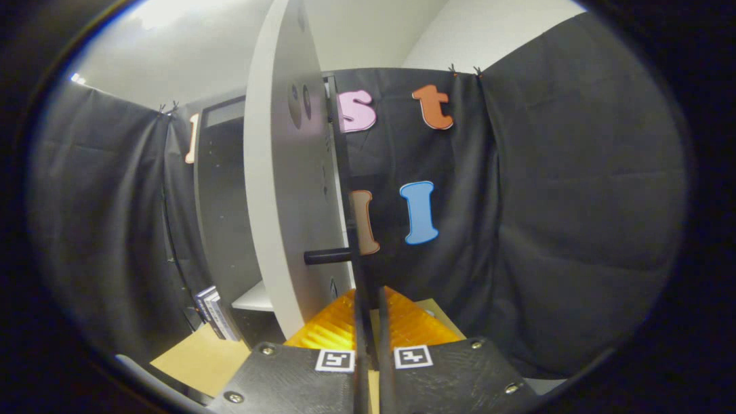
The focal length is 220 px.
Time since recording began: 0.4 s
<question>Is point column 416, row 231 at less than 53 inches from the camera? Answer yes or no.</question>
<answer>yes</answer>
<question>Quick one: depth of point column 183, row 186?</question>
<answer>Around 29.2 inches.</answer>
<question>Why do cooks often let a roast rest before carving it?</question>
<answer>Resting helps the meat hold on to its juices when it is cut.</answer>
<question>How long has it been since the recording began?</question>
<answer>0.4 seconds</answer>
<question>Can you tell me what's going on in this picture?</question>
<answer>A gripper with orange ribbed fingers is in front of an open grey cabinet door, with colourful cut-out letters on black curtains behind it.</answer>
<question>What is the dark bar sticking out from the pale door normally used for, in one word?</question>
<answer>Opening</answer>
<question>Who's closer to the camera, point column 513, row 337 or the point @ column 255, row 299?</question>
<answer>The nearer one is the point @ column 255, row 299.</answer>
